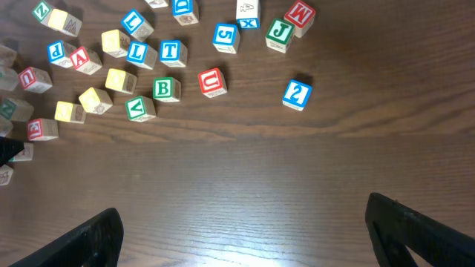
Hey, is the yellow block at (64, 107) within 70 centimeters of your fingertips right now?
yep
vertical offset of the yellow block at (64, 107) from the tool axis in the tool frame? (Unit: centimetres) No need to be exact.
5 down
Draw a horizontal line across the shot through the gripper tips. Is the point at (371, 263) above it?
nope
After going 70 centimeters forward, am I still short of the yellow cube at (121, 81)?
nope
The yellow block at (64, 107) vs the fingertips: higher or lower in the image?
higher
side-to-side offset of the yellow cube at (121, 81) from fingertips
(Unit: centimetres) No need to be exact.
17 to the left
